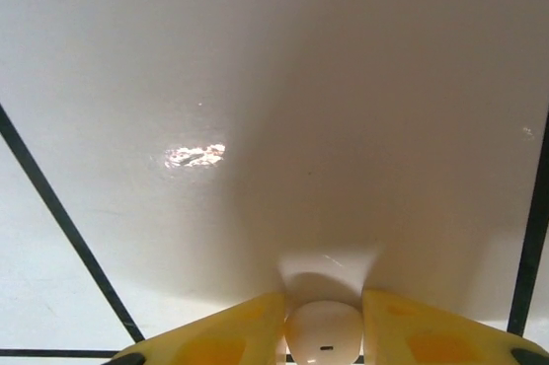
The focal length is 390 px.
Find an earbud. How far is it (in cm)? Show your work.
Pixel: (323, 330)
Edge pixels: (297, 362), (353, 307)
Size in the image = sqrt((353 - 297)^2 + (362 - 307)^2) = 78 px
Physical size: about 1.9 cm
Depth = focal length * physical size / size in the image = 390 * 1.9 / 78 = 9.5 cm
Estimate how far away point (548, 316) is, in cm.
8.7
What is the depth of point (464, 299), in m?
0.087
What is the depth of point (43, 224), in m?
0.088
